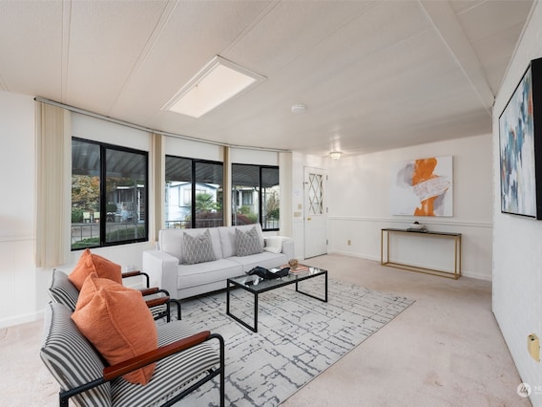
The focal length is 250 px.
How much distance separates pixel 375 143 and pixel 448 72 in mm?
2518

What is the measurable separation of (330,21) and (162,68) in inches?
56.7

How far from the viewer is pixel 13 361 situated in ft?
6.99

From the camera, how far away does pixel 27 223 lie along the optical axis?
288 centimetres

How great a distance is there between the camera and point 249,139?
4501 millimetres

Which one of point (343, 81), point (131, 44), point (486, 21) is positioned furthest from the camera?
point (343, 81)

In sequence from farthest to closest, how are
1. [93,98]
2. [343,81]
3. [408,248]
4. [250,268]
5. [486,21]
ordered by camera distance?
[408,248] → [250,268] → [93,98] → [343,81] → [486,21]

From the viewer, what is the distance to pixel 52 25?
171 centimetres

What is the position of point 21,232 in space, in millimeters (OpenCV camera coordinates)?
(-2713, 319, 2851)

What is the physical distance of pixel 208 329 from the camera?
2566 mm

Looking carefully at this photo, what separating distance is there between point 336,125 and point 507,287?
105 inches

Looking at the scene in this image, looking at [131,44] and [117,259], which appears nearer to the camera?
[131,44]

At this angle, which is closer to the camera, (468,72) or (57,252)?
(468,72)

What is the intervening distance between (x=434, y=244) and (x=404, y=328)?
8.82 feet

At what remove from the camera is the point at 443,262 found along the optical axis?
14.5ft

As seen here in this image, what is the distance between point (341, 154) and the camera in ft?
17.6

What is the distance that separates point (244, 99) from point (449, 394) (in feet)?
10.1

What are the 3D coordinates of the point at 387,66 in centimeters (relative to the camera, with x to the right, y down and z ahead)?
(99, -115, 205)

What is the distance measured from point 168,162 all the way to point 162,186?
54cm

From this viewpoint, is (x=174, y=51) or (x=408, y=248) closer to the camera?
(x=174, y=51)

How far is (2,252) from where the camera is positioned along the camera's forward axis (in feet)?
9.06

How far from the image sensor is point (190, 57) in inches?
78.9

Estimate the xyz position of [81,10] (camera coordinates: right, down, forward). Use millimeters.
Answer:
(-1147, -1169, 1572)
